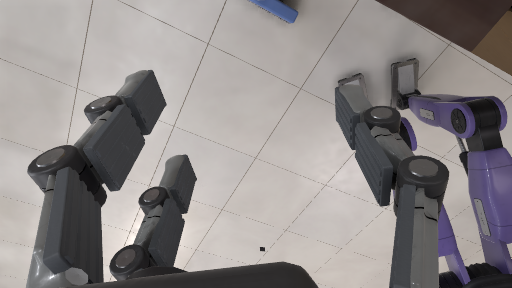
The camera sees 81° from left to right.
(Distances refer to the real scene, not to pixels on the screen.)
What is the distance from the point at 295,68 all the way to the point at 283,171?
1.733 ft

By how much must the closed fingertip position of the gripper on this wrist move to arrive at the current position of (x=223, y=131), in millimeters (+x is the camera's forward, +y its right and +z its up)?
(1176, -143, 49)

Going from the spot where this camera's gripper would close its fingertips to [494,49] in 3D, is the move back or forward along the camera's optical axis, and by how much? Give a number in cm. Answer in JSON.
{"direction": "forward", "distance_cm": 40.1}

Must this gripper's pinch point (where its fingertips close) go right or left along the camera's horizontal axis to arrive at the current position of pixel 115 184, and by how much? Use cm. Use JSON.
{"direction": "left", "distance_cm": 4.9}

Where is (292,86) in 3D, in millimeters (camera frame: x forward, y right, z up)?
(1208, 147, 231)

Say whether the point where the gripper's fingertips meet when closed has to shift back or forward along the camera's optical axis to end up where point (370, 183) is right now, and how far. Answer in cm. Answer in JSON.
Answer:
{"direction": "back", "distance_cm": 3.5}

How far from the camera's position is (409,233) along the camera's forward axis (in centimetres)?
8.1

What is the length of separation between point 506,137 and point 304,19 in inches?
43.45

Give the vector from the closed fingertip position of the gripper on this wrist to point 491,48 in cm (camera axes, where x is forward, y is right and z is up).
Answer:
(41.1, 44.3, 17.3)

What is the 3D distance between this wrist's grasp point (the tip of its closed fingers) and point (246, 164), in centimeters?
129.5

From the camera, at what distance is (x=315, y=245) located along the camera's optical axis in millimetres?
1830

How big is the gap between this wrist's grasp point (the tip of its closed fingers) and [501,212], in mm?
806

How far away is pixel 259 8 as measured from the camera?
1034 millimetres

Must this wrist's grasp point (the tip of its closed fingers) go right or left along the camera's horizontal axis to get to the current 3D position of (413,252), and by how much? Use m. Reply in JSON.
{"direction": "right", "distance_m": 0.041}

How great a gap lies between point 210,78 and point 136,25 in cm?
31.5

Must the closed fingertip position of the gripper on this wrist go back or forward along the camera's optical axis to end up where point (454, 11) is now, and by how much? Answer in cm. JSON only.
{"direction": "forward", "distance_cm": 19.7}

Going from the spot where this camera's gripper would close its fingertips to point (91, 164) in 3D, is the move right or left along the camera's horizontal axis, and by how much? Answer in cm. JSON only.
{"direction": "left", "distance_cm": 5.7}

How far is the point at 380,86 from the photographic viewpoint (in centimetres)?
121.5

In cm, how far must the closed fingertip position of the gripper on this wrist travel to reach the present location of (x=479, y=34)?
36.9

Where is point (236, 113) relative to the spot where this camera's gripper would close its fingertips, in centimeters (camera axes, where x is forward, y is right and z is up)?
(112.3, -8.2, 12.4)
